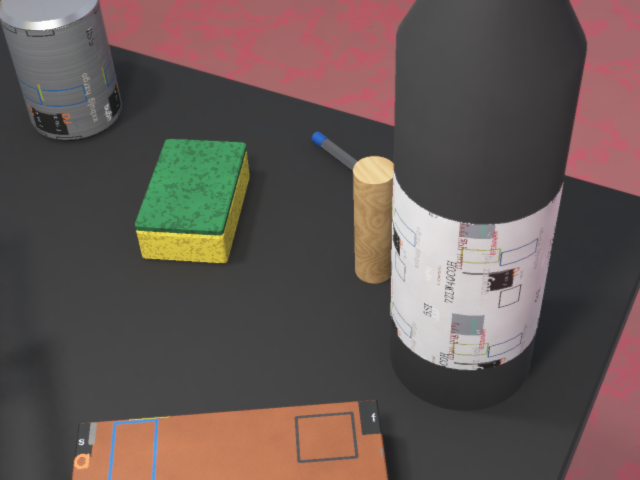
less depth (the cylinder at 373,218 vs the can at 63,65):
cylinder
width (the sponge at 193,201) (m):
0.066
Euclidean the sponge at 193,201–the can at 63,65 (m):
0.156
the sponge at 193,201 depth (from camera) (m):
0.685
